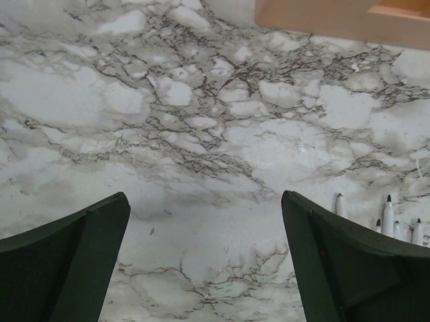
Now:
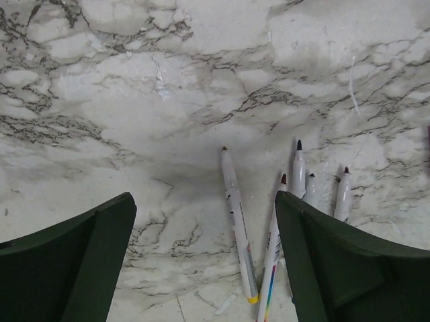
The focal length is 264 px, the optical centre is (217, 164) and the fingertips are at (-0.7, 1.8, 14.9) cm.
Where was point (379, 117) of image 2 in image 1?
out of view
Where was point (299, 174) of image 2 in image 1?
[389, 219]
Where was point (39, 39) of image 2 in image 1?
[225, 99]
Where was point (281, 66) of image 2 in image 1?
[377, 143]
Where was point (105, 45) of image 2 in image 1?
[269, 111]
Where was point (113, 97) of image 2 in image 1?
[266, 147]
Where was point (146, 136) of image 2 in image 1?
[284, 179]
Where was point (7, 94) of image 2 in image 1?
[188, 132]
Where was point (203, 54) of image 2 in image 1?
[331, 128]
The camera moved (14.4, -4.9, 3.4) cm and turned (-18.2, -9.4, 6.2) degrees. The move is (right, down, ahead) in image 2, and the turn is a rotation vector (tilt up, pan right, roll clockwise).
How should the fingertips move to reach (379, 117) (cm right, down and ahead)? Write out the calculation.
Match in image 1: out of view, so can't triangulate
Depth ≈ 18.0 cm
Right of the camera ≈ 11.2 cm
Down from the camera ≈ -3.3 cm
From the fingertips = (right, down, depth) - fingertips = (11.2, -3.3, 18.0) - (-0.7, 1.8, 14.9) = (11.9, -5.1, 3.1) cm
If I closed now, would that point be between the fingertips? no
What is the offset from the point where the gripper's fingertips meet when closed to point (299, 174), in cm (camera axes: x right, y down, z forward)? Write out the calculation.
Match in image 1: (389, 219)
Lens distortion: small
Without the rotation = (389, 219) rotated by (18.2, 9.4, -6.2) degrees = (459, 112)
Disparity in x = 459 - 299 = 160 px
Pixels from centre = 459 - 217 = 242 px
Depth = (focal length * move right - pixels from centre * move ahead) / disparity = (264 * 14.4 - 242 * 3.4) / 160 = (3801.6 - 822.8) / 160 = 2978.8 / 160 = 18.6 cm
Right of the camera = (x - centre x) * depth / focal length = (299 - 217) * 18.6 / 264 = 5.8 cm
Down from the camera = (y - centre y) * depth / focal length = (174 - 164) * 18.6 / 264 = 0.7 cm
From the fingertips = (right, down, depth) - fingertips = (5.8, 0.7, 18.6) - (-0.7, 1.8, 14.9) = (6.5, -1.1, 3.7) cm
If I closed now, would that point be between the fingertips? no
